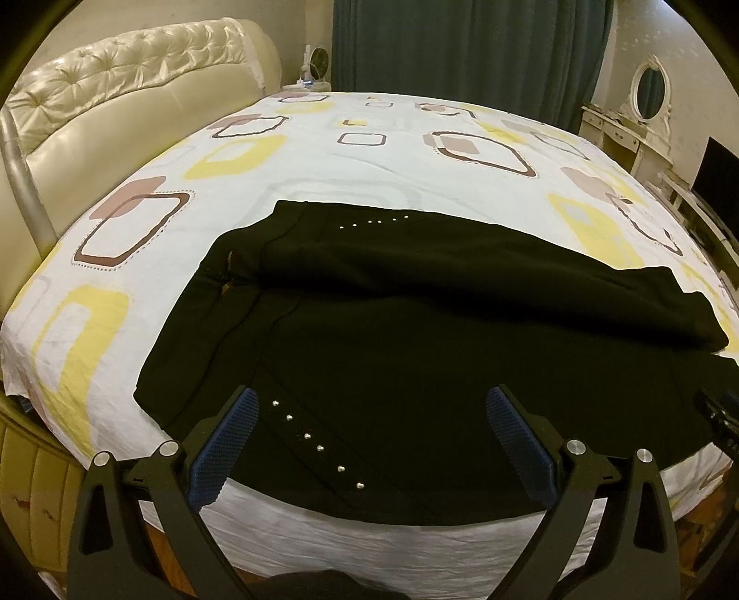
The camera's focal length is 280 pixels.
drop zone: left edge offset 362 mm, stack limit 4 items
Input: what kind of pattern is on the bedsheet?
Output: rounded squares in yellow and brown
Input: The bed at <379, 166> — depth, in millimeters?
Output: 464 millimeters
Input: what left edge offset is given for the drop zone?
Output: the left edge offset is 362 mm.
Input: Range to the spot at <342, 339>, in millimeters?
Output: 216 millimeters
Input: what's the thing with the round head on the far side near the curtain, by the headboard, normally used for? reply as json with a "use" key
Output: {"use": "blowing air to cool people or a room"}
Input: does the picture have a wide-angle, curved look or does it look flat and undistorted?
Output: wide-angle and curved
